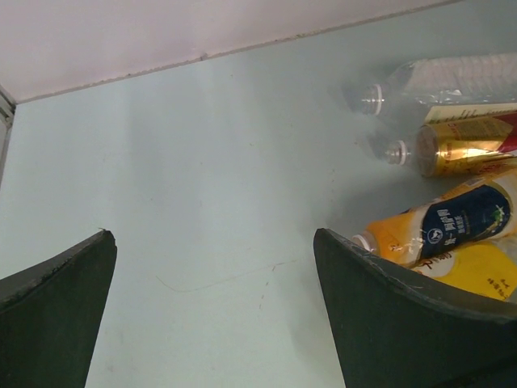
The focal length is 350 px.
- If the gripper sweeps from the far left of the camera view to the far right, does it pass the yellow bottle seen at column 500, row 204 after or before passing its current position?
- After.
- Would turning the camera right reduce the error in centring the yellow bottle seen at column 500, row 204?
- Yes.
